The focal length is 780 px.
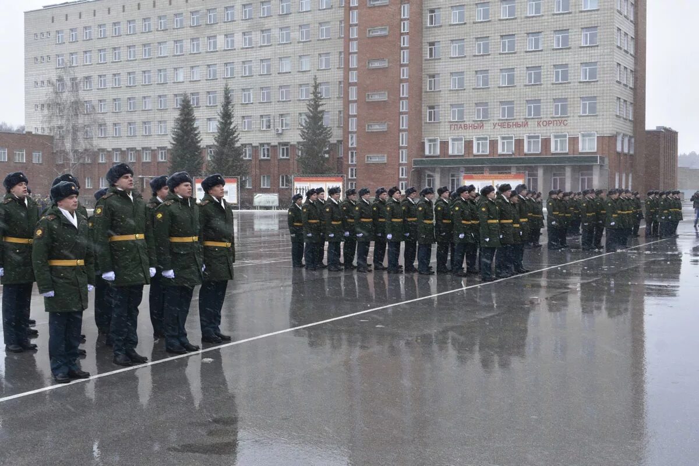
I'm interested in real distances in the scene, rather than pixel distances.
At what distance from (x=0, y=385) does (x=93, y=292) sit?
6686 millimetres

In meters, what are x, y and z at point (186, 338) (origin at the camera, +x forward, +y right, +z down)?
(9.17, -1.92, 1.25)

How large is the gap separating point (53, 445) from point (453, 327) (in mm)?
6042

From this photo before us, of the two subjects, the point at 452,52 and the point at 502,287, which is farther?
the point at 452,52

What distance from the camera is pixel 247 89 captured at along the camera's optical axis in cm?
7581

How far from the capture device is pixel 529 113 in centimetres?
6194

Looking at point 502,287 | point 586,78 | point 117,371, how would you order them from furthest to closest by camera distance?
1. point 586,78
2. point 502,287
3. point 117,371

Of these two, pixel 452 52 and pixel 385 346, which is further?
pixel 452 52

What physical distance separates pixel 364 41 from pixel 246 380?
60.4 metres

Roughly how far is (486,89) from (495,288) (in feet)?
167

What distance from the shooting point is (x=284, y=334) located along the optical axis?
1009 centimetres

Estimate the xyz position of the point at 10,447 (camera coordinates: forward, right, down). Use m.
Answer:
(5.76, -2.51, 1.59)

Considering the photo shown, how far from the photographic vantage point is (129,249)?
28.1ft

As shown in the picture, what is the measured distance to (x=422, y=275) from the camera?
17.0 metres

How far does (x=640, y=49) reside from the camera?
65.4 m

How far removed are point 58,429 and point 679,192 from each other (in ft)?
112

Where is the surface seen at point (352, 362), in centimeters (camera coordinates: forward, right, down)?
(852, 3, 141)

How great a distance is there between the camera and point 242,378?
25.5 ft

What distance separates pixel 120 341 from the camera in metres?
8.51

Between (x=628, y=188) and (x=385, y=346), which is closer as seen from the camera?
(x=385, y=346)

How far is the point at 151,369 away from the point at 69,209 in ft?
6.14

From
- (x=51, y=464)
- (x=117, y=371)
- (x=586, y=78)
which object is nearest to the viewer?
(x=51, y=464)

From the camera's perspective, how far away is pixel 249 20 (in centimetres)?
7506
